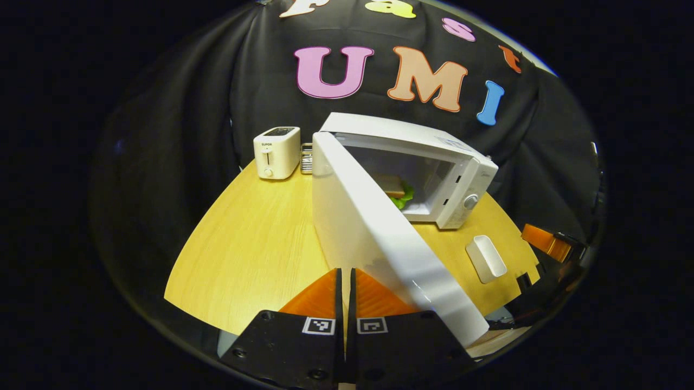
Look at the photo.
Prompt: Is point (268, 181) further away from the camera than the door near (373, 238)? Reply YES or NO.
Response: YES

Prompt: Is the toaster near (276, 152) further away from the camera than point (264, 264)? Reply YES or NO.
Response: YES

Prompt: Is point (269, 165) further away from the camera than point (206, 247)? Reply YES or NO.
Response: YES

